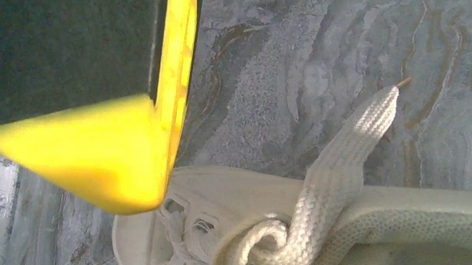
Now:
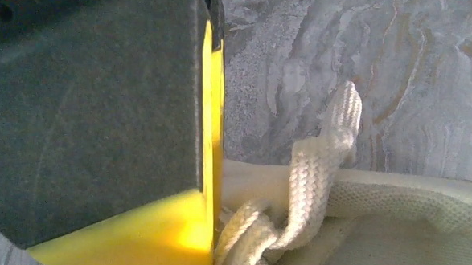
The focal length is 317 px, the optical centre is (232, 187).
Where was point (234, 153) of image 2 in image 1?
[254, 161]
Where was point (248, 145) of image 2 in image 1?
[269, 152]
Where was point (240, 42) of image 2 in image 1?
[255, 44]
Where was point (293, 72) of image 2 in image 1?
[314, 75]
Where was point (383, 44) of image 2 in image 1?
[413, 44]
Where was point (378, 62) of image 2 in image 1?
[408, 63]
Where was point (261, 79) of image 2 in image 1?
[280, 82]
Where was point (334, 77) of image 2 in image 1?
[359, 80]
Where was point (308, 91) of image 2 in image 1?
[332, 94]
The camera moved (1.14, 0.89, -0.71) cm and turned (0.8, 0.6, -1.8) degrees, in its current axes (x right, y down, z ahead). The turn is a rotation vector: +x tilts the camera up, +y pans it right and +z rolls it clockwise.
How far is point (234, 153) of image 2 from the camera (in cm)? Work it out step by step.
Same point in image 1: (254, 161)
Lens distortion: small
Corrected for the turn = (254, 161) rotated by (-0.8, -0.6, 1.8) degrees = (251, 166)
Shift in x = 251 - 234 = 17 px
Pixels from centre = 251 - 232 = 19 px
Depth = (focal length * move right - pixels from centre * move ahead) / shift = (317 * 1.14 - 19 * (-0.71)) / 17 = (361.38 - (-13.49)) / 17 = 374.87 / 17 = 22.1 cm
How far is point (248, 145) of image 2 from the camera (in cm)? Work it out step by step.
Same point in image 1: (269, 152)
Lens distortion: small
Corrected for the turn = (269, 152) rotated by (-0.8, -0.6, 1.8) degrees = (267, 158)
Shift in x = 267 - 248 = 19 px
Pixels from centre = 267 - 232 = 35 px
Depth = (focal length * move right - pixels from centre * move ahead) / shift = (317 * 1.14 - 35 * (-0.71)) / 19 = (361.38 - (-24.85)) / 19 = 386.23 / 19 = 20.3 cm
